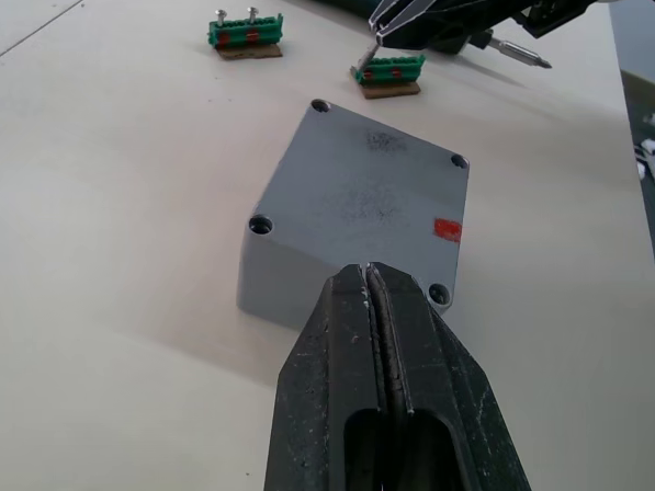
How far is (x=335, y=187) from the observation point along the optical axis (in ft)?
0.490

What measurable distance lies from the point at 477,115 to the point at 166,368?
24.7 centimetres

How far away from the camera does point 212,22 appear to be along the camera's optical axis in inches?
9.84

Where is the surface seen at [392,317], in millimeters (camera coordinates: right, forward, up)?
(11, 71, -12)

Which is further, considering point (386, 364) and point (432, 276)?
point (432, 276)

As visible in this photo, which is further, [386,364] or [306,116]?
[306,116]

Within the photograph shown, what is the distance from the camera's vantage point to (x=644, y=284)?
0.795 ft

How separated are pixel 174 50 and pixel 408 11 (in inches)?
6.40

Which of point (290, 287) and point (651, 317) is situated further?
point (651, 317)

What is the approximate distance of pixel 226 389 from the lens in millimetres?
158

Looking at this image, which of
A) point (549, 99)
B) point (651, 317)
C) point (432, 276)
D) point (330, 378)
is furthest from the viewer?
point (549, 99)

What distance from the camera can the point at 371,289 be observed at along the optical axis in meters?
0.082

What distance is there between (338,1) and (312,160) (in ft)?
0.675

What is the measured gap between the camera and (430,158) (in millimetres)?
170

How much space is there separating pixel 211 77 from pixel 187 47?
3.0cm

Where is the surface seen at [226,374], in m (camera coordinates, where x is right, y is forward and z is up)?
(-0.037, 0.161, -0.048)

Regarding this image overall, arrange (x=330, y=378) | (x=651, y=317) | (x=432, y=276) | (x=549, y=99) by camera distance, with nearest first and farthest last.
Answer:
1. (x=330, y=378)
2. (x=432, y=276)
3. (x=651, y=317)
4. (x=549, y=99)

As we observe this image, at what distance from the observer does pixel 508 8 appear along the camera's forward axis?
0.506 feet

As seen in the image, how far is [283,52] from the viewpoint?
0.923 ft

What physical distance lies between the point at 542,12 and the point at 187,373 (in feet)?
0.637

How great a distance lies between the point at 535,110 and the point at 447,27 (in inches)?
7.43

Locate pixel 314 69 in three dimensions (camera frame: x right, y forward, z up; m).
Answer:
(-0.008, 0.280, 0.114)

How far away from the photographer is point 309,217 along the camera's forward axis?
140 mm
